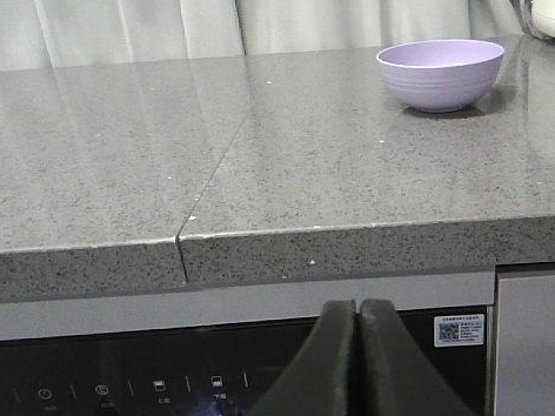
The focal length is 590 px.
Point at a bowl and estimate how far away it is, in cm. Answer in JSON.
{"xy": [436, 75], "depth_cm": 57.4}
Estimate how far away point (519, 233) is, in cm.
41.3
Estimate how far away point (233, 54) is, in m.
1.001
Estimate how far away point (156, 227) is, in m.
0.431
